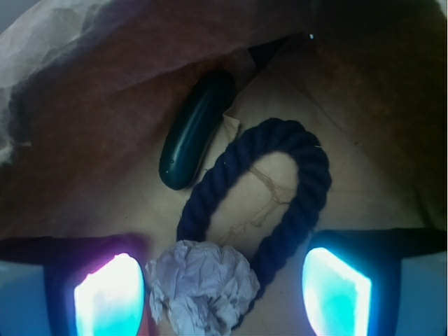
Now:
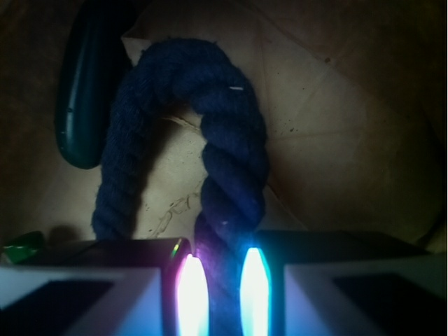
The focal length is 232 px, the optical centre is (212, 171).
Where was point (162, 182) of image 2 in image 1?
[227, 209]
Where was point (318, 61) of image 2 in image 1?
[349, 142]
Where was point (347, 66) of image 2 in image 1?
[368, 148]
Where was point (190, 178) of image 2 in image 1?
[250, 209]
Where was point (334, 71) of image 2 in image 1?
[360, 150]
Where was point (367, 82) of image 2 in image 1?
[380, 162]
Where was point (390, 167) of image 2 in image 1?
[390, 221]
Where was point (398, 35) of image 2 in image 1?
[405, 134]
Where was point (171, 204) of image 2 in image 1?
[231, 227]
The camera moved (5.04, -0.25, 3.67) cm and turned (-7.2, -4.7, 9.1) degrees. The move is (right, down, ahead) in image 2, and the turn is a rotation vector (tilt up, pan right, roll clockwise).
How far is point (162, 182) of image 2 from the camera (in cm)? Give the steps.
In image 1: (227, 209)
Lens distortion: small
With the camera's turn undone = (227, 209) rotated by (7.2, 4.7, -9.1) degrees = (249, 175)
Shift in x = 249 - 162 = 87 px
Pixels from centre = 249 - 212 = 37 px
Depth = (focal length * move right - pixels from centre * move ahead) / shift = (232 * 5.04 - 37 * 3.67) / 87 = (1169.28 - 135.79) / 87 = 1033.49 / 87 = 11.9 cm
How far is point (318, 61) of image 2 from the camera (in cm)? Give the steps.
In image 1: (349, 142)
Lens distortion: small
With the camera's turn undone = (349, 142) rotated by (7.2, 4.7, -9.1) degrees = (371, 84)
Shift in x = 371 - 318 = 53 px
Pixels from centre = 371 - 212 = 159 px
Depth = (focal length * move right - pixels from centre * move ahead) / shift = (232 * 5.04 - 159 * 3.67) / 53 = (1169.28 - 583.53) / 53 = 585.75 / 53 = 11.1 cm
